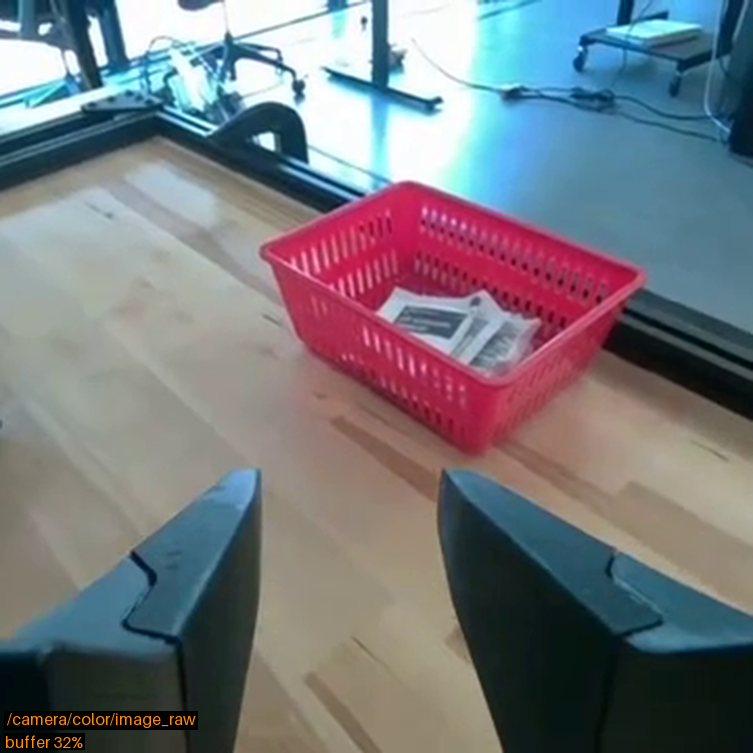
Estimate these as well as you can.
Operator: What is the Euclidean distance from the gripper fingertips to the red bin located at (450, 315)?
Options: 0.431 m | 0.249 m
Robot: 0.249 m
